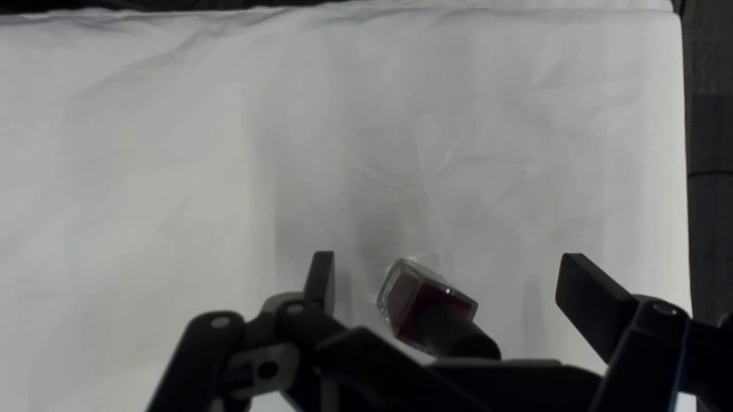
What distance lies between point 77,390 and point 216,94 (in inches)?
5.80

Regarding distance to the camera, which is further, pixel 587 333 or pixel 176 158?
pixel 176 158

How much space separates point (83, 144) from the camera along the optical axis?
181mm

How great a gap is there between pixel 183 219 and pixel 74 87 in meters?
0.071

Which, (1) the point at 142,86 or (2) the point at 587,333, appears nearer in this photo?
(2) the point at 587,333

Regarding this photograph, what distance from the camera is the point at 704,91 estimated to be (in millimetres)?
1234

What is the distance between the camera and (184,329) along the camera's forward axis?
19.4cm

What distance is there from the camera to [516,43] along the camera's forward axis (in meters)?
0.204

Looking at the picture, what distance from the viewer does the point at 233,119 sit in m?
0.189

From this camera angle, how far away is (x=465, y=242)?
8.18 inches

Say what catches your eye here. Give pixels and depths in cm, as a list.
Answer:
- counter (171, 142): 18.6 cm
- dark red bottle (432, 308): 16.5 cm

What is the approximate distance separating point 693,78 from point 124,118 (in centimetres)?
152.2

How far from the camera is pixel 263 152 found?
7.56 inches

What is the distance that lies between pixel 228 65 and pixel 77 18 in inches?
2.62

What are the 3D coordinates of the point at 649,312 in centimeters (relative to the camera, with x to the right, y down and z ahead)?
(7.7, 2.8, 11.5)

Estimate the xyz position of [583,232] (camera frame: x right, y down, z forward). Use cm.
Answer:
(11.1, 1.2, 21.6)

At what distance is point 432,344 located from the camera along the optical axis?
151 millimetres

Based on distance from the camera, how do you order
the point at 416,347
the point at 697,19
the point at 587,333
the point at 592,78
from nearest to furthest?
the point at 587,333
the point at 416,347
the point at 592,78
the point at 697,19
